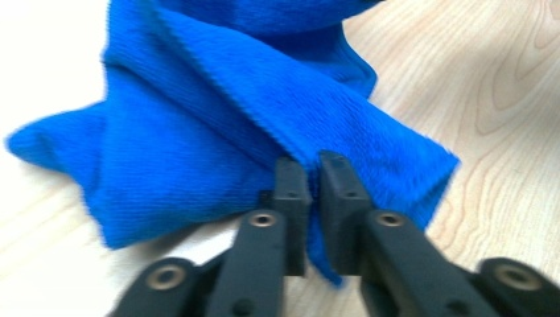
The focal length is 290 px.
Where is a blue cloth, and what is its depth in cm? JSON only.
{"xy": [242, 82], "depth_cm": 9.3}
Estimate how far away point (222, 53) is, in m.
0.094
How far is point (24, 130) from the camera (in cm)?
11.8
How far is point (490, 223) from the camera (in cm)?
13.3
